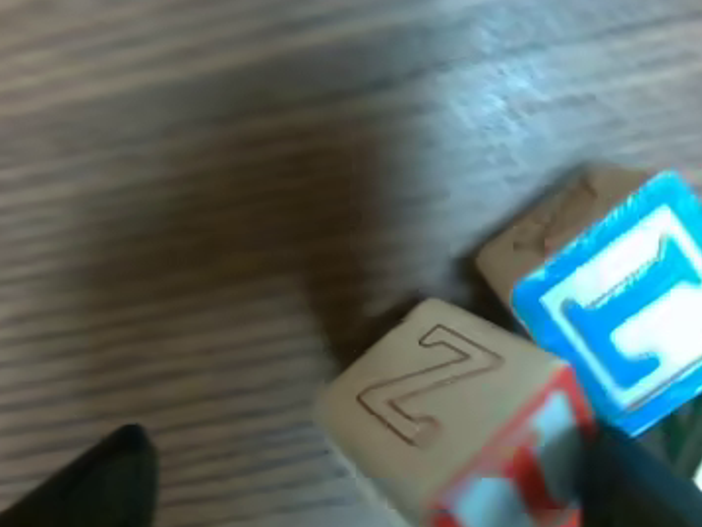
Input: Tell me how far into the scene pixel <183, 268> sits, measured from the camera.
Output: Roughly 4.9 inches.
Input: Tell me the distance from the camera to the blue-lettered cube at <647, 297>.
Output: Roughly 3.6 inches.
Input: Find the depth of pixel <223, 36>.
Output: Roughly 4.6 inches.
Input: Based on this photo, what's the distance between pixel <447, 177> and pixel <183, 268>?
Output: Roughly 2.1 inches.
Input: Which is farther out, pixel <472, 398> or pixel <311, 213>?
Output: Pixel <311, 213>.
Input: please estimate depth for pixel <447, 177>
Output: Roughly 4.7 inches.
